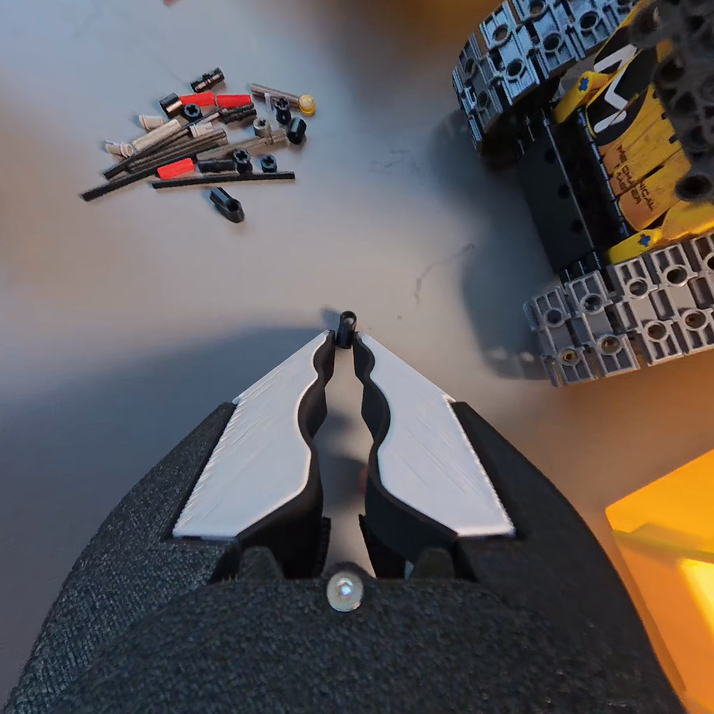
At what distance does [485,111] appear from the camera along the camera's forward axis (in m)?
0.153

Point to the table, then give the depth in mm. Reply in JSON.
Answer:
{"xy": [339, 234], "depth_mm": 167}

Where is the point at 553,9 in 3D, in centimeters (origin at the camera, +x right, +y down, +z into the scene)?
(7.3, -13.0, 13.6)

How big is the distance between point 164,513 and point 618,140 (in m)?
0.182

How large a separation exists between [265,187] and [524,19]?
122 mm

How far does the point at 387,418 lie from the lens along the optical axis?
0.091 meters

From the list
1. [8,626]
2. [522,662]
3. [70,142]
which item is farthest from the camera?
[70,142]

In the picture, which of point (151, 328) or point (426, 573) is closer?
point (426, 573)

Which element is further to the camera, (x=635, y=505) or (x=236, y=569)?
(x=635, y=505)

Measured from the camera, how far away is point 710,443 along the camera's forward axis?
17.3 centimetres

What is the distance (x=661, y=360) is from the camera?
12.1cm

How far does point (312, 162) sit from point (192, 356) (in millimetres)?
110

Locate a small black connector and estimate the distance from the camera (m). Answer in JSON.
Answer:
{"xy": [346, 328], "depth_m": 0.150}

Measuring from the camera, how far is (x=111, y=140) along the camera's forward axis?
16.0cm

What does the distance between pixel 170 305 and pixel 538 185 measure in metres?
0.173

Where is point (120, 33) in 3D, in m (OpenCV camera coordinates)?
(-0.115, -0.156, 0.169)

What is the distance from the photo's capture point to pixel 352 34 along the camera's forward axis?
186 millimetres

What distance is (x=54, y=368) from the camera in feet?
0.460

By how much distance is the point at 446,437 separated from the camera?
84 mm
